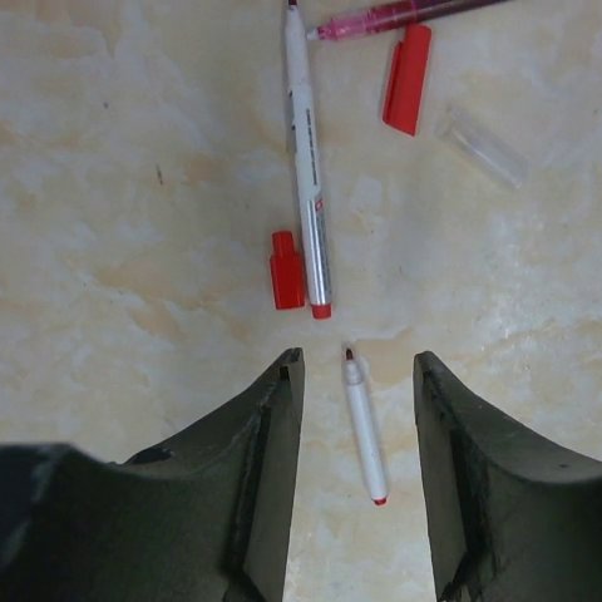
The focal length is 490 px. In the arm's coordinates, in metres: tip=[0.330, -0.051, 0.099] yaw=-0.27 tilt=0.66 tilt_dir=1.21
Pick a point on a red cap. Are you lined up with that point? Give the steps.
Red cap: pixel (410, 55)
Spot straight below the gripper: (351, 304)
Offset right in the picture ≈ 0.025 m
Offset up in the picture ≈ 0.104 m
Picture right, in the arm's axes = (cos(yaw), sin(yaw)) = (cos(-0.27), sin(-0.27)) = (0.964, -0.267)
Picture up, in the arm's axes = (-sin(yaw), cos(yaw)) = (0.267, 0.964)
Move = offset right * picture right + offset up * picture up = 0.025 * (0.964, -0.267) + 0.104 * (0.267, 0.964) = (0.052, 0.094) m
New position = tip + move = (0.330, -0.051) + (0.052, 0.094) = (0.382, 0.043) m
Length of the move = sqrt(0.052^2 + 0.094^2) = 0.107 m
Lined up (within 0.02 m)? 0.107 >= 0.02, so no
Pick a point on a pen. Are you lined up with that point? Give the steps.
Pen: pixel (353, 375)
Spot straight below the gripper: (351, 304)
Offset right in the picture ≈ 0.000 m
Offset up in the picture ≈ -0.035 m
Picture right, in the arm's axes = (cos(yaw), sin(yaw)) = (cos(-0.27), sin(-0.27)) = (0.964, -0.267)
Picture up, in the arm's axes = (-sin(yaw), cos(yaw)) = (0.267, 0.964)
Move = offset right * picture right + offset up * picture up = 0.000 * (0.964, -0.267) + (-0.035) * (0.267, 0.964) = (-0.009, -0.034) m
New position = tip + move = (0.330, -0.051) + (-0.009, -0.034) = (0.321, -0.085) m
Length of the move = sqrt((-0.009)^2 + (-0.034)^2) = 0.035 m
Lined up (within 0.02 m)? 0.035 >= 0.02, so no
